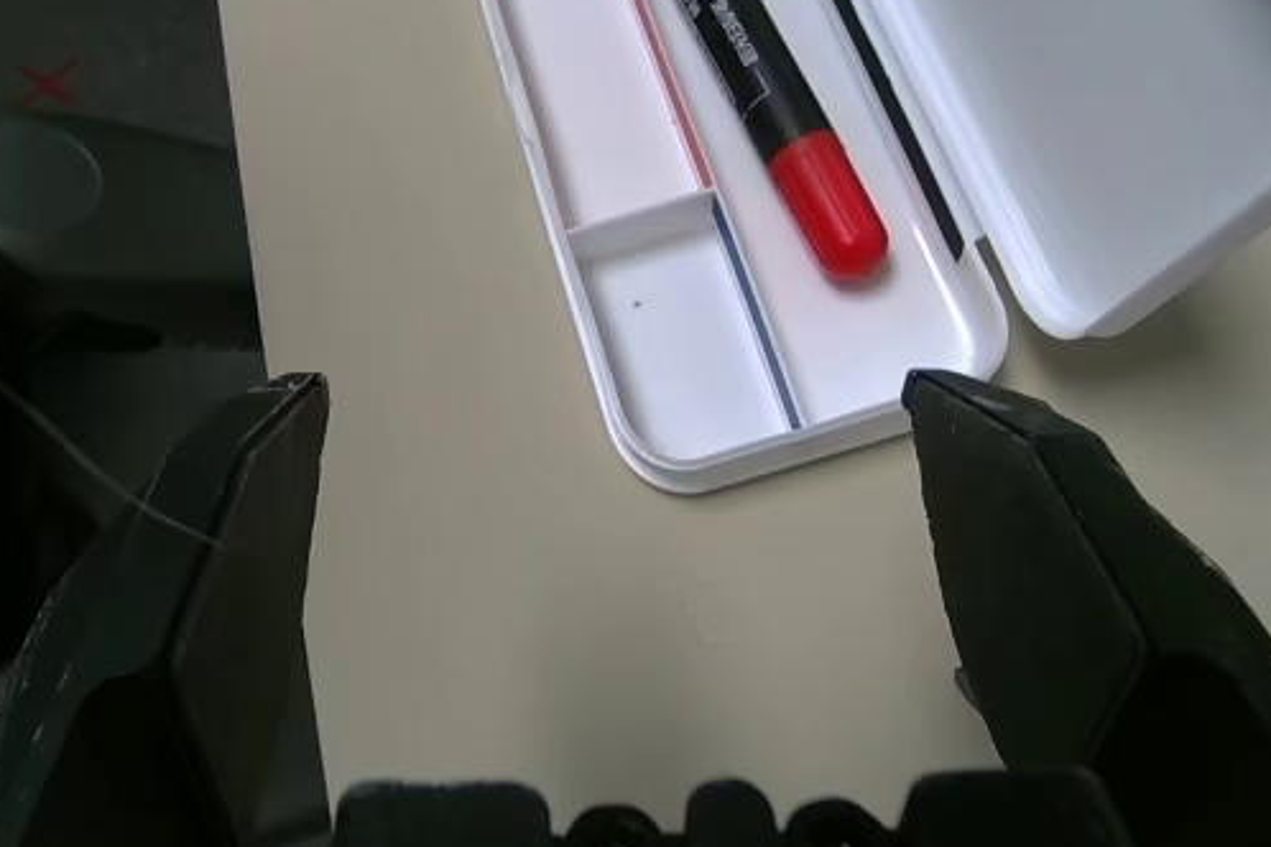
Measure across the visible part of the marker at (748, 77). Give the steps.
True size: about 1.6 cm
Endpoints: (726, 89), (790, 56)
Size in pixels = sqrt((790 - 726)^2 + (89 - 56)^2) = 72 px
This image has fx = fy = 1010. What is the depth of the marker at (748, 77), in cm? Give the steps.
Depth = focal length * true size / size in pixels = 1010 * 1.6 / 72 = 22.4 cm
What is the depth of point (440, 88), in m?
0.265
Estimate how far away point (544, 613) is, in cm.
21.3
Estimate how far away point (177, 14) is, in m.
1.228
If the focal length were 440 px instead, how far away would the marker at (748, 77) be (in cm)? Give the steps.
Depth = focal length * true size / size in pixels = 440 * 1.6 / 72 = 9.8 cm
